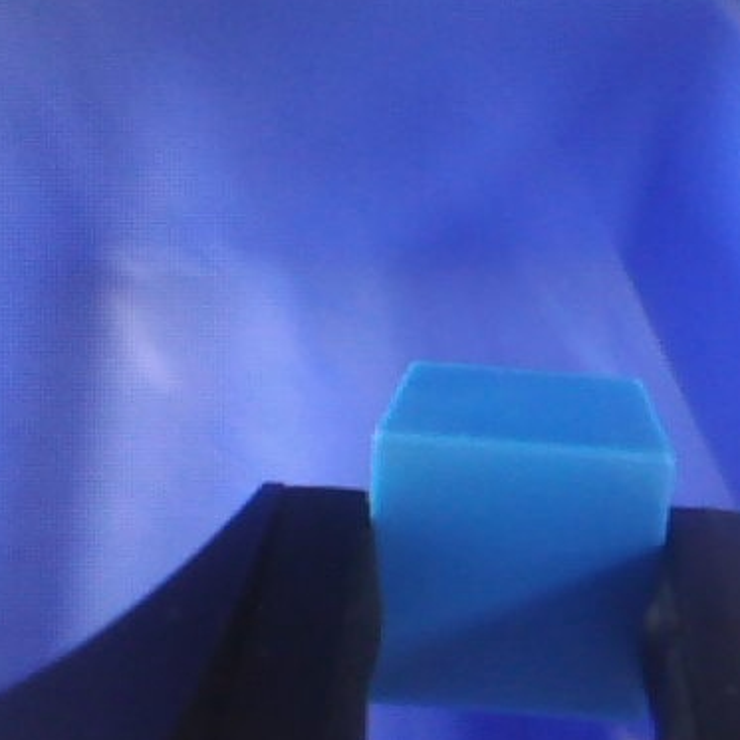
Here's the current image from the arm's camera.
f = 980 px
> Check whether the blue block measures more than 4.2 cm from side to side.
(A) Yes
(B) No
(B)
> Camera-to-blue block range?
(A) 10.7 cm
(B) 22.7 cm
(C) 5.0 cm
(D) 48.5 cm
(A)
